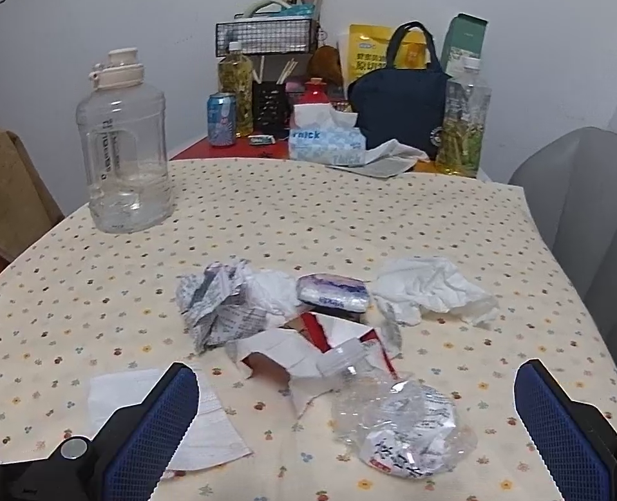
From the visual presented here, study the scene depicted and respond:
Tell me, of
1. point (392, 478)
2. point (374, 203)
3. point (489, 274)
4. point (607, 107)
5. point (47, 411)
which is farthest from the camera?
point (607, 107)

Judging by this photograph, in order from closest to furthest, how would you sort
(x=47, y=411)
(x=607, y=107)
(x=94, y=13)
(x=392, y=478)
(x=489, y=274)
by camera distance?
(x=392, y=478), (x=47, y=411), (x=489, y=274), (x=607, y=107), (x=94, y=13)

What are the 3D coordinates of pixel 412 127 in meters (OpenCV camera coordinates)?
(0.208, -0.252, 0.762)

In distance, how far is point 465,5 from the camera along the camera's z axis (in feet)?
2.92

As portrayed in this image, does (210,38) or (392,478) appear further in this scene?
(210,38)

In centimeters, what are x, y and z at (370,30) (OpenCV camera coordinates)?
(13.7, -52.9, 83.9)

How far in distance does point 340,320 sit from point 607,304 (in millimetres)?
597

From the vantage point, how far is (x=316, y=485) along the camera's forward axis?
8.00 inches

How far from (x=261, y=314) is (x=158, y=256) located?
0.587ft

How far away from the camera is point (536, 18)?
85.8cm

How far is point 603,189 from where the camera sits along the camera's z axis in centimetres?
60.4

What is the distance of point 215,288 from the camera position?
28.2 centimetres

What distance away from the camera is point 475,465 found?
0.21 metres

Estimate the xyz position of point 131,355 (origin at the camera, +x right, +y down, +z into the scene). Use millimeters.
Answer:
(-146, 83, 292)

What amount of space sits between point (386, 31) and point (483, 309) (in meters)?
0.77

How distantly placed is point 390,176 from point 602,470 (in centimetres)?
63.9

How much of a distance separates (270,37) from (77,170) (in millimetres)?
919

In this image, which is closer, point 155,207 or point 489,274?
point 489,274

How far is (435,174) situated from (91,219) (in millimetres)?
566

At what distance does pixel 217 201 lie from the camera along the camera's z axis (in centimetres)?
56.6

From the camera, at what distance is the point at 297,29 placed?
0.89 meters

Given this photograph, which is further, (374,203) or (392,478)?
(374,203)

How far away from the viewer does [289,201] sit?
1.855 feet
